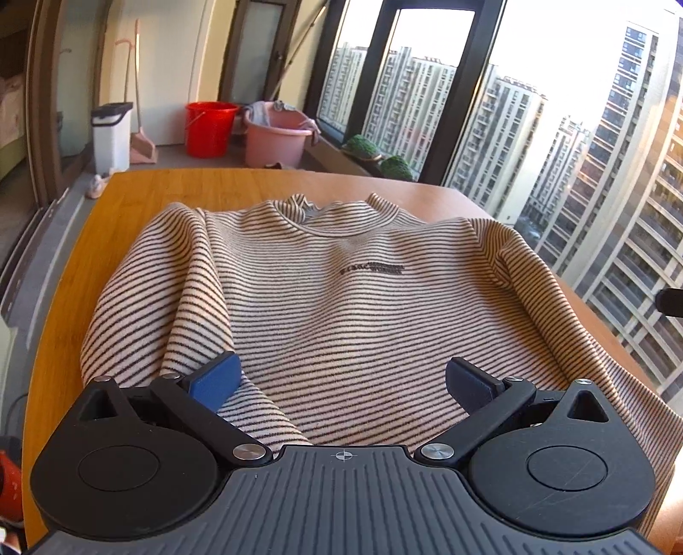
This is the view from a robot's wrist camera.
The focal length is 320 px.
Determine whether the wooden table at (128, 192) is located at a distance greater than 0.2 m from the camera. yes
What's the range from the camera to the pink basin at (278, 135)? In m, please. about 1.559 m
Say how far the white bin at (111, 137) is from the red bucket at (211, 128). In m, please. about 0.623 m
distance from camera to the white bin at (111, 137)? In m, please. about 1.145 m
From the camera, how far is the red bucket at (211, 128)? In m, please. about 1.605 m
